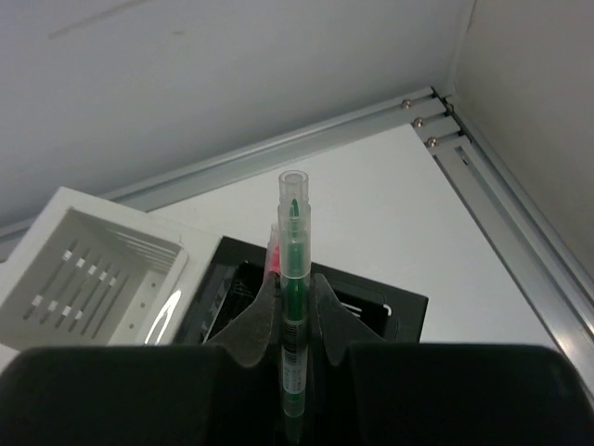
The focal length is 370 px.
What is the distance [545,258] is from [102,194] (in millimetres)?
441

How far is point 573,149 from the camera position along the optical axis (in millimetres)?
302

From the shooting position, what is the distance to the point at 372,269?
31.1 centimetres

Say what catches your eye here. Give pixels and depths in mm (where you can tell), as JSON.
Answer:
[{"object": "green pen", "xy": [293, 218]}, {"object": "black box", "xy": [376, 307], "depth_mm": 169}]

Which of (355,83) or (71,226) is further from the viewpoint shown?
(355,83)

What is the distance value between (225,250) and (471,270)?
0.709 feet

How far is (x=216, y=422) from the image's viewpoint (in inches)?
1.81

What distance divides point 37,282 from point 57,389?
206mm

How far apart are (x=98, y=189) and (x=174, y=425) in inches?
16.97

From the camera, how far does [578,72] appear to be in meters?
0.27

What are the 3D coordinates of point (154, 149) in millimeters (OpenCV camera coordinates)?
(-155, -80, 383)

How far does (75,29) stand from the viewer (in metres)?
0.27

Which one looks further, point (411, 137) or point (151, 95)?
point (411, 137)

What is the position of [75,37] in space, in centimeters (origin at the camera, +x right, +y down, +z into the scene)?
(-17.1, -14.2, 27.3)

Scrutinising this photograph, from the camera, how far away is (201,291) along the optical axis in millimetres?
180

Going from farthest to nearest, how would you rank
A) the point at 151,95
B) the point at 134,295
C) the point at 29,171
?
the point at 29,171, the point at 151,95, the point at 134,295

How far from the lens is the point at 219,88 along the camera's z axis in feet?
1.15

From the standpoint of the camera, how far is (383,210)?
335mm
